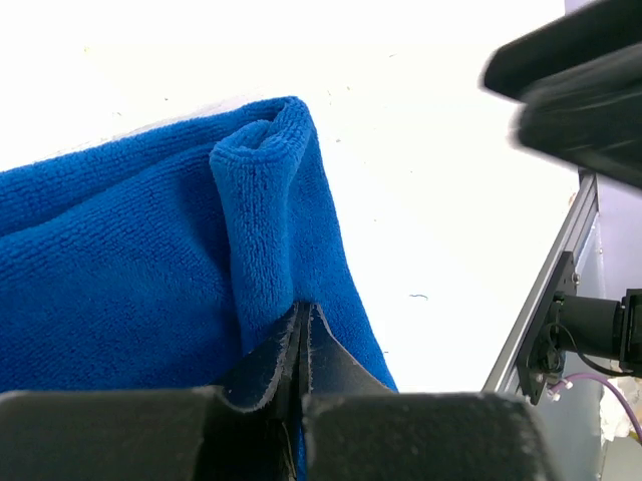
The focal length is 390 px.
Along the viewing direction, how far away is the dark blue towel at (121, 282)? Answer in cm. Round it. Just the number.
11

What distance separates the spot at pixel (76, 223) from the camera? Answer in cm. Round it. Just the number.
10

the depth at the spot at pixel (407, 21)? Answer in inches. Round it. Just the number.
9

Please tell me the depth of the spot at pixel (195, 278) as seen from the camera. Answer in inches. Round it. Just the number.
5

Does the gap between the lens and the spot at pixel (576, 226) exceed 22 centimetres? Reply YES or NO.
YES

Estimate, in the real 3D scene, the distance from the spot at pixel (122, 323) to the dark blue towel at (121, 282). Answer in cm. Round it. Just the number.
1

